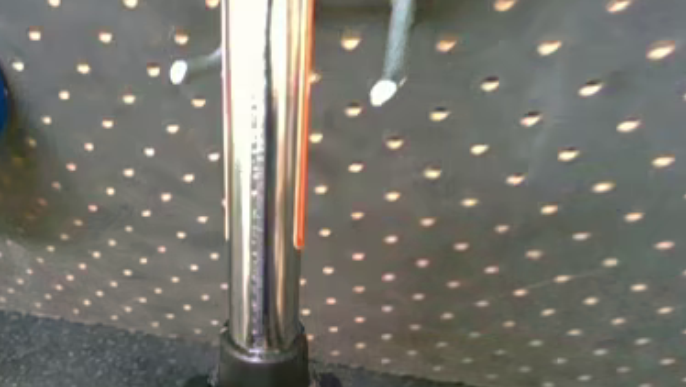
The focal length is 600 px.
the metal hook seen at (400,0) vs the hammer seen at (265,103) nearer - The hammer.
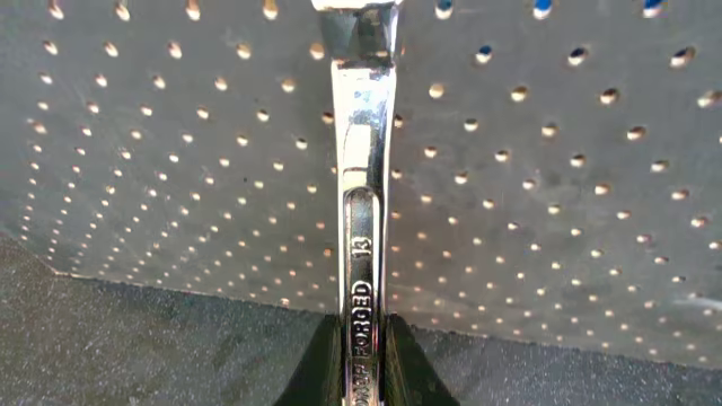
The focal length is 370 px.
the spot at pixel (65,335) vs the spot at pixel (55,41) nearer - The spot at pixel (55,41).
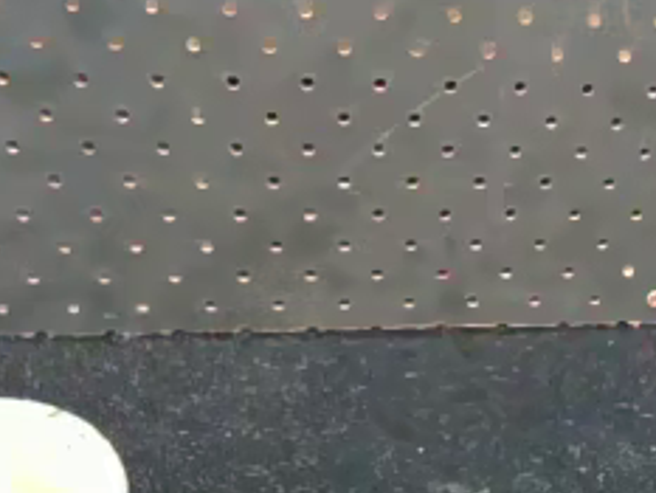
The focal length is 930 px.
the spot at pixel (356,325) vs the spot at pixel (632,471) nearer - The spot at pixel (632,471).
